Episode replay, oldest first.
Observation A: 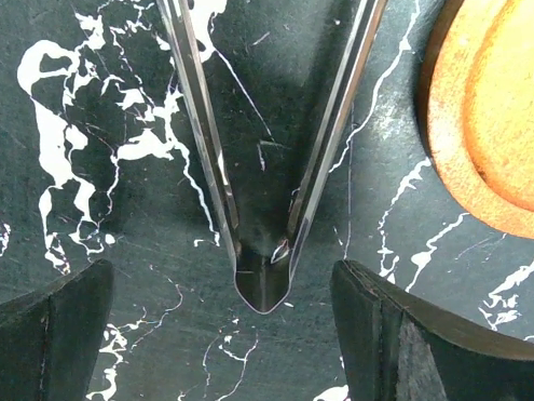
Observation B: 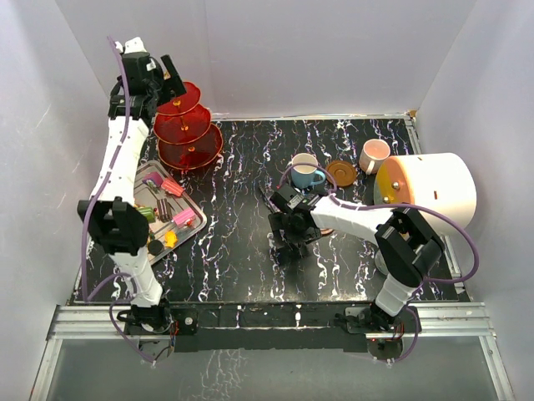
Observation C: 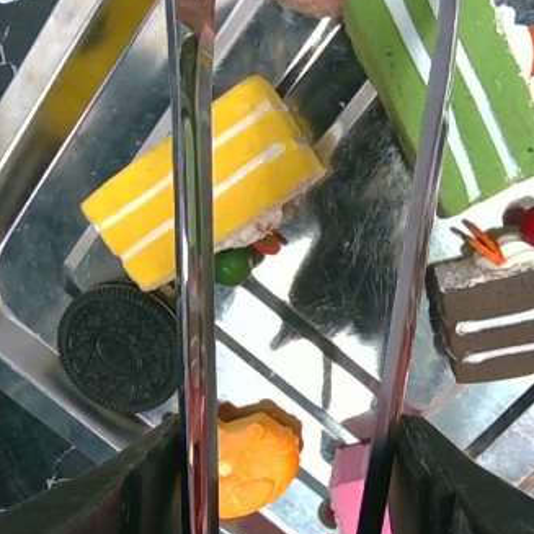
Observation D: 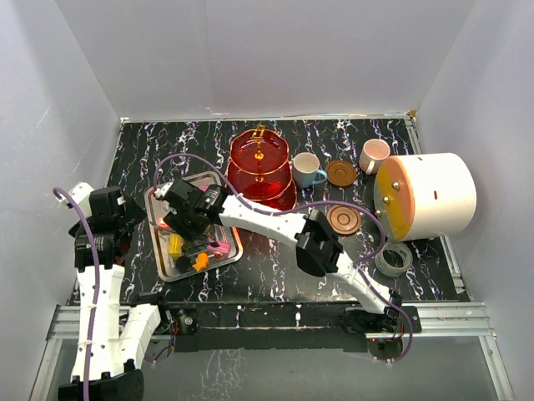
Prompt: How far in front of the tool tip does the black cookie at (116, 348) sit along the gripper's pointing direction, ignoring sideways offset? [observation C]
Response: 5.6 centimetres

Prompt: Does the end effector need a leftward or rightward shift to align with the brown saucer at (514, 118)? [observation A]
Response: right

